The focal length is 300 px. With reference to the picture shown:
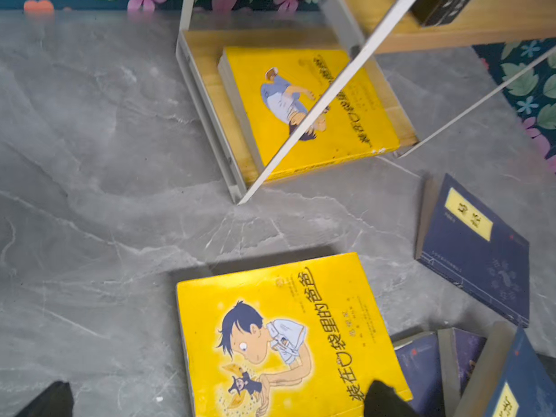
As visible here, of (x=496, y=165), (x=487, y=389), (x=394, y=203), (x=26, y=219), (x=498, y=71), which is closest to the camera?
(x=26, y=219)

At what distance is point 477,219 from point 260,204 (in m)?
0.338

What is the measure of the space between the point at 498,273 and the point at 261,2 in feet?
1.702

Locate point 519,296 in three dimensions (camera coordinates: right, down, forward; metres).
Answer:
(0.329, 0.118, 0.490)

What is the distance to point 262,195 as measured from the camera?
0.365 metres

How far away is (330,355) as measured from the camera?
0.306 m

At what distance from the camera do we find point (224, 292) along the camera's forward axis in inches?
11.05

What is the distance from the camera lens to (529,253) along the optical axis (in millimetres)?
563

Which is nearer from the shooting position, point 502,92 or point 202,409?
point 202,409

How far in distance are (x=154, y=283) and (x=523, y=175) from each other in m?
0.678

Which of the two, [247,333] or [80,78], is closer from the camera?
[247,333]

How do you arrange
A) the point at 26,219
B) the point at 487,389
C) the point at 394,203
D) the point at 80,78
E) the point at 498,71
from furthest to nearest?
1. the point at 498,71
2. the point at 394,203
3. the point at 487,389
4. the point at 80,78
5. the point at 26,219

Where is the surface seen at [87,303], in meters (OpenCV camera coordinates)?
(-0.167, 0.078, 0.236)

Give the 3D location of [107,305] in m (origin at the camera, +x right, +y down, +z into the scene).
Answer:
(-0.152, 0.082, 0.244)

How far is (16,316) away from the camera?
8.18 inches

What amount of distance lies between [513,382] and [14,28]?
654mm

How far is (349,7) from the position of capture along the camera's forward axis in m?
0.175

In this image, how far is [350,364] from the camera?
30.9cm

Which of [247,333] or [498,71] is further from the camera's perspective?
[498,71]

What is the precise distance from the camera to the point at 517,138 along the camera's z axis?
27.26 inches

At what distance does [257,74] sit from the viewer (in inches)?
13.83

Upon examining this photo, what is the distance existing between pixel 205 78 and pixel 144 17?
0.147 m

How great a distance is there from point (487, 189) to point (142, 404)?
59.8cm
